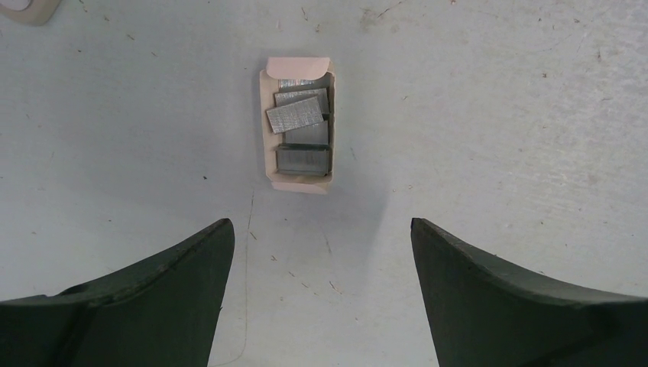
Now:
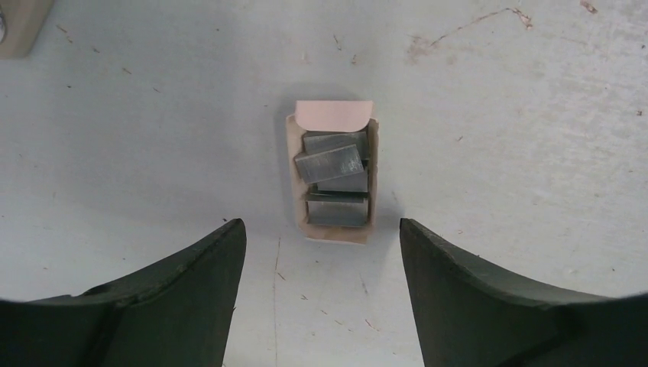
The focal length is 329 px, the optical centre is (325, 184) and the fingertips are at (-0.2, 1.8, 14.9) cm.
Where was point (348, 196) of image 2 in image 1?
[312, 148]
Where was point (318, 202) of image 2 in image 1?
[286, 151]
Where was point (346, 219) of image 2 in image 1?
[310, 169]
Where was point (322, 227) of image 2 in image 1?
[290, 177]
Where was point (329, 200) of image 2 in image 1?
[295, 150]
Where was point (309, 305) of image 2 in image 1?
[278, 267]
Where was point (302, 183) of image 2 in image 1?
[273, 136]
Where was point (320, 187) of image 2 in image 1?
[288, 139]
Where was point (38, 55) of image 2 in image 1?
[56, 22]
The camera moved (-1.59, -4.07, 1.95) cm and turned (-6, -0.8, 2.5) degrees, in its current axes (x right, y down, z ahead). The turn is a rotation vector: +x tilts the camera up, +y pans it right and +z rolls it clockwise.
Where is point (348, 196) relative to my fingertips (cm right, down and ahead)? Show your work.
Match in image 1: (312, 148)
Lens distortion: small
Corrected for the turn = (312, 148) rotated by (6, 0.8, -2.5) degrees = (314, 113)
Disparity in y = 113 − 196 = -83 px
Pixels from centre = 113 − 184 = -71 px
Depth = (focal length × move down − pixels from centre × move ahead) ÷ disparity = (329 × (-4.07) − (-71) × 1.95) ÷ (-83) = (-1339.03 − (-138.45)) ÷ (-83) = -1200.58 ÷ (-83) = 14.5 cm
Right of the camera = (x − centre x) × depth ÷ focal length = (348 − 325) × 14.5 ÷ 329 = 1.0 cm
Down from the camera = (y − centre y) × depth ÷ focal length = (196 − 184) × 14.5 ÷ 329 = 0.5 cm
From the fingertips = (right, down, depth) − fingertips = (1.0, 0.5, 14.5) − (-0.2, 1.8, 14.9) = (1.2, -1.3, -0.4) cm
Between the fingers? maybe
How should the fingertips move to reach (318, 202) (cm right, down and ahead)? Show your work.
Match in image 1: (286, 151)
Lens distortion: small
Corrected for the turn = (286, 151) rotated by (6, 0.8, -2.5) degrees = (288, 117)
Disparity in y = 117 − 202 = -85 px
Pixels from centre = 117 − 184 = -67 px
Depth = (focal length × move down − pixels from centre × move ahead) ÷ disparity = (329 × (-4.07) − (-67) × 1.95) ÷ (-85) = (-1339.03 − (-130.65)) ÷ (-85) = -1208.38 ÷ (-85) = 14.2 cm
Right of the camera = (x − centre x) × depth ÷ focal length = (318 − 325) × 14.2 ÷ 329 = -0.3 cm
Down from the camera = (y − centre y) × depth ÷ focal length = (202 − 184) × 14.2 ÷ 329 = 0.8 cm
From the fingertips = (right, down, depth) − fingertips = (-0.3, 0.8, 14.2) − (-0.2, 1.8, 14.9) = (-0.1, -1.0, -0.7) cm
Between the fingers? maybe
